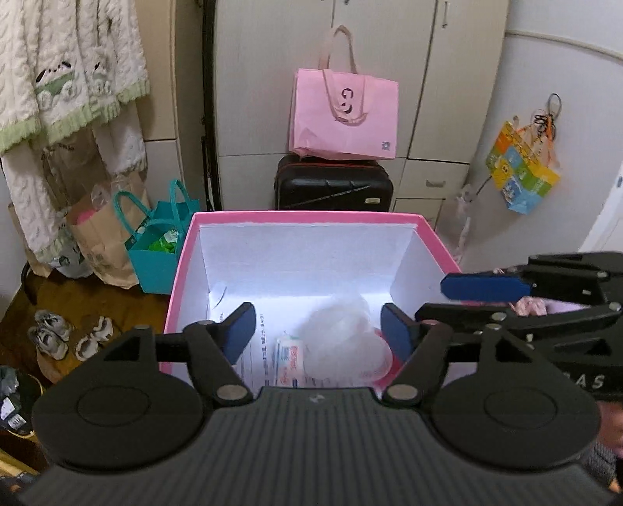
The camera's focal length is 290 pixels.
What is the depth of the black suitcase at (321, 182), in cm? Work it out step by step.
True size ≈ 35.7 cm
Opposite edges: (275, 182), (392, 184)
Size in pixels = sqrt((392 - 275)^2 + (184 - 182)^2) = 117 px
Depth = focal length * true size / size in pixels = 290 * 35.7 / 117 = 88.5 cm
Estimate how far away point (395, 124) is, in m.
0.815
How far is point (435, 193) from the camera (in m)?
1.199
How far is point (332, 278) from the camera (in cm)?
29.3
